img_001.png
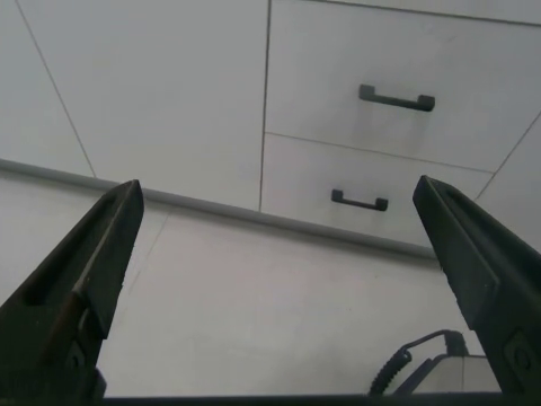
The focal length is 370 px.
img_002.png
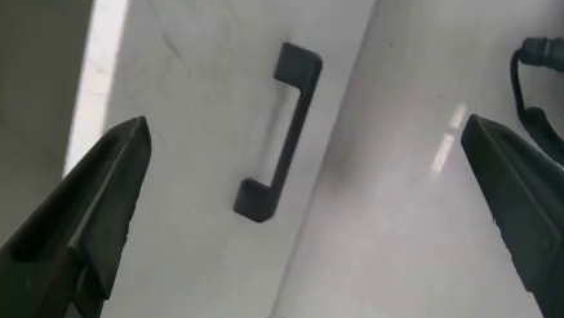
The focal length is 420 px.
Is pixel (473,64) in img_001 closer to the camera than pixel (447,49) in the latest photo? yes
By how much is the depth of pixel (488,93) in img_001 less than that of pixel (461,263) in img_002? 99mm
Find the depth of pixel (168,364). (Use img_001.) ~658mm
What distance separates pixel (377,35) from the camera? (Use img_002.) ~643mm
